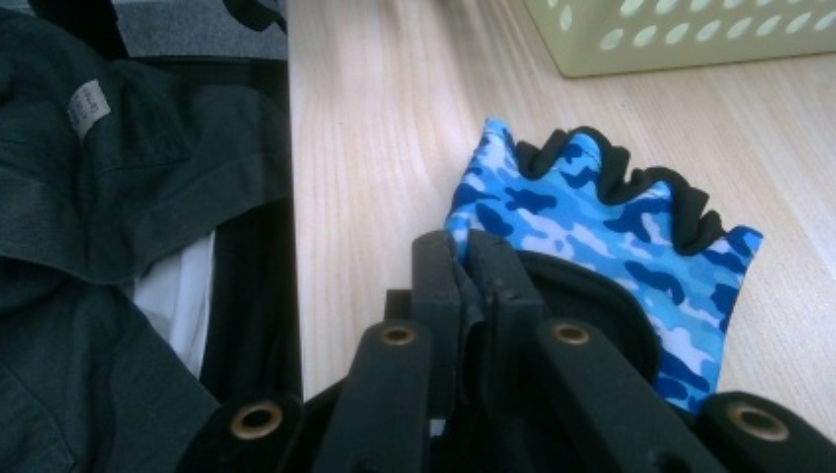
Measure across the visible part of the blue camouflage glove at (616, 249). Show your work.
True size: about 8.3 cm
Endpoints: (476, 151), (726, 325)
Apparent size = sqrt((726 - 476)^2 + (325 - 151)^2) = 305 px
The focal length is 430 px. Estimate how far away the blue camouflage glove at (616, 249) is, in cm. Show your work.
Distance from the camera = focal length * true size / apparent size = 430 * 8.3 / 305 = 11.7 cm
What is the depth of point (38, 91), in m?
0.243
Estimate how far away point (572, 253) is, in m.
0.101
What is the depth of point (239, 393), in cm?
20.5
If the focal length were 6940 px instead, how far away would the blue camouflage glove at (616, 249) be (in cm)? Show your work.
Distance from the camera = focal length * true size / apparent size = 6940 * 8.3 / 305 = 188.9 cm
